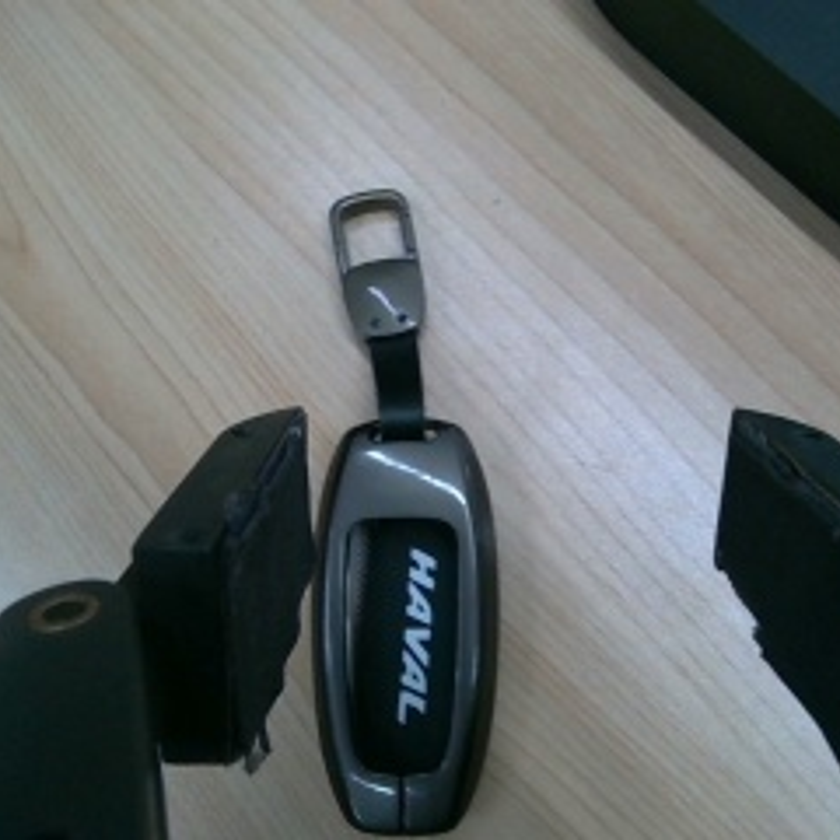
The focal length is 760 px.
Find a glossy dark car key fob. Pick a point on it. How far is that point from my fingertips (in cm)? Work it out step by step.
Where the fingertips would meet: pixel (510, 463), depth ≈ 11.2 cm
Glossy dark car key fob: pixel (407, 572), depth ≈ 16.4 cm
Forward = object depth - fingertip depth = 16.4 - 11.2 = 5.2 cm
Right of the fingertips ≈ -1.8 cm
Down from the fingertips ≈ 2.6 cm
Total distance = √(forward² + right² + down²) = √(5.2² + (-1.8)² + 2.6²) = 6.1 cm
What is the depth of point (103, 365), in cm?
19.9
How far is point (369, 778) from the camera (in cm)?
15.7
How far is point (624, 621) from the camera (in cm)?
17.8
